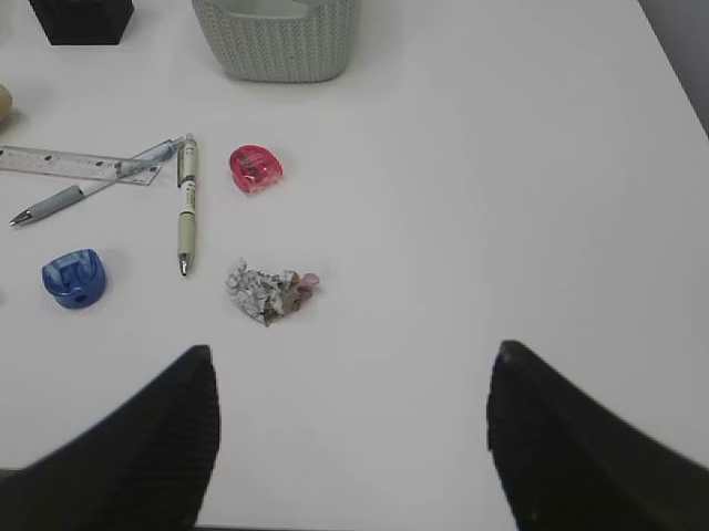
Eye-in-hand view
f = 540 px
[request] fingertips to the beige pen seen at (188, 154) under 30 cm?
[reply] No
